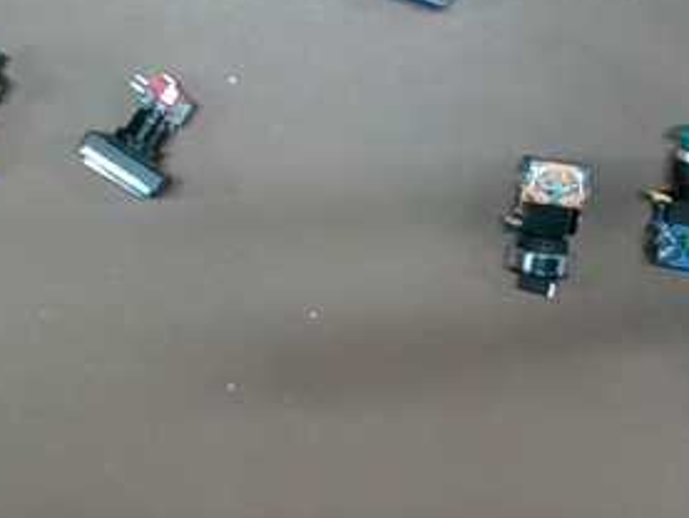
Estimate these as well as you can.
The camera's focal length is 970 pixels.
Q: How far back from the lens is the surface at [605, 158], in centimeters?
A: 55.1 cm
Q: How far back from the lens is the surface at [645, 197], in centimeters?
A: 55.5 cm
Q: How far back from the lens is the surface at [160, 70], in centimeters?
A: 54.9 cm
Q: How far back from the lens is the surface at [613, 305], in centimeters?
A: 56.9 cm
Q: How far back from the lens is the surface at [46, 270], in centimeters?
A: 57.7 cm
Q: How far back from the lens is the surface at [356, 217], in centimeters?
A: 56.4 cm
